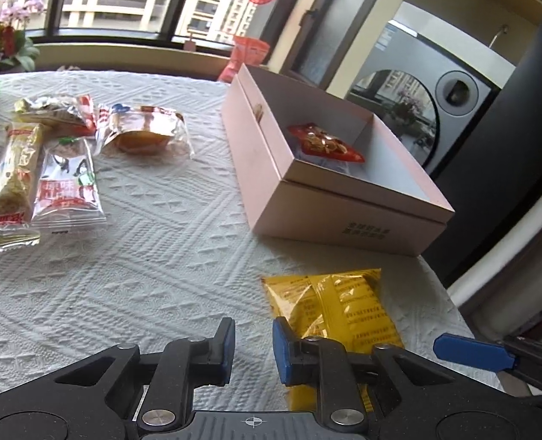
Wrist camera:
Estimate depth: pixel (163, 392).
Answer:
6.5 centimeters
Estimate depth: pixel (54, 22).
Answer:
115.3 centimeters
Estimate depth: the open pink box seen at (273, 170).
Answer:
22.0 centimeters
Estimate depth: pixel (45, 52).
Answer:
117.5 centimeters
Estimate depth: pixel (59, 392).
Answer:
5.5 centimeters
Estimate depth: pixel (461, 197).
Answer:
105.6 centimeters
